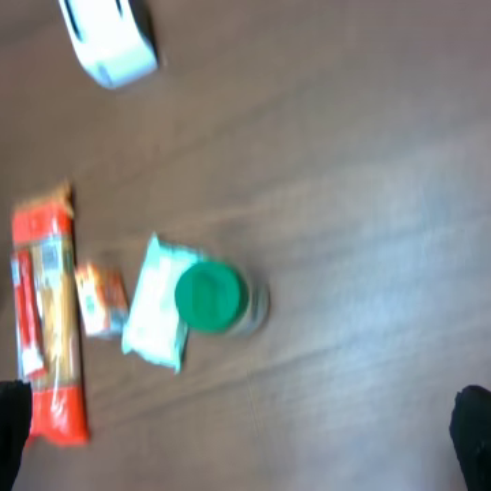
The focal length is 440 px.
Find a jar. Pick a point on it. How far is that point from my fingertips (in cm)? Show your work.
Where the fingertips would meet: pixel (242, 406), depth ≈ 9.5 cm
Jar: pixel (221, 298), depth ≈ 39.0 cm
Ahead = object depth - fingertip depth = 39.0 - 9.5 = 29.5 cm
Right of the fingertips ≈ -1.9 cm
Down from the fingertips ≈ 1.3 cm
Distance = √(ahead² + right² + down²) = √(29.5² + (-1.9)² + 1.3²) = 29.6 cm
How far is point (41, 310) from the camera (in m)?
0.529
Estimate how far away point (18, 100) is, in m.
0.668
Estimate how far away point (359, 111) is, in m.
0.461
